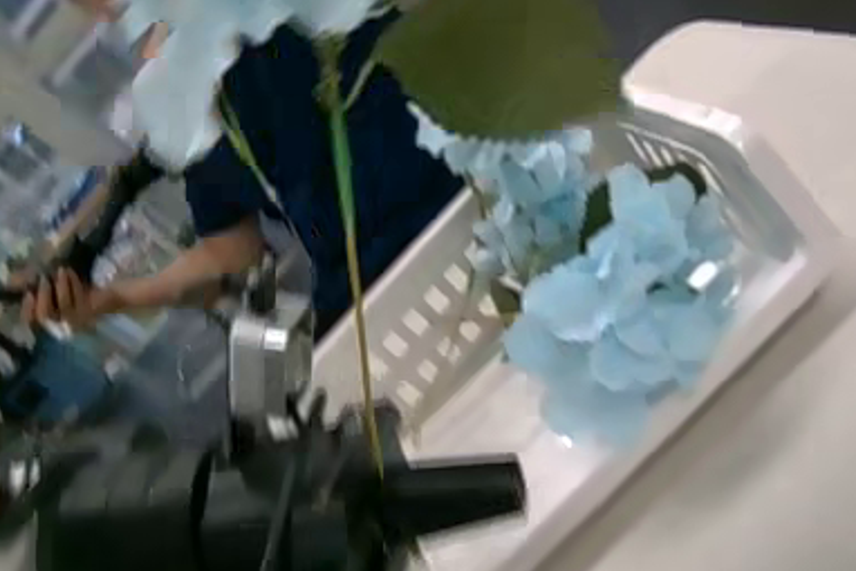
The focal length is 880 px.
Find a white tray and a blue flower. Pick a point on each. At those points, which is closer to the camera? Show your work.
White tray: at (447, 368), depth ≈ 75.3 cm
Blue flower: at (642, 307), depth ≈ 49.4 cm
Depths: 49.4 < 75.3
Closer: blue flower
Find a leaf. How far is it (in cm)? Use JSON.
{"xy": [597, 213], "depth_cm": 52.4}
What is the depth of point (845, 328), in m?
0.514
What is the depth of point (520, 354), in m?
0.506
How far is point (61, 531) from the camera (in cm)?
35.2
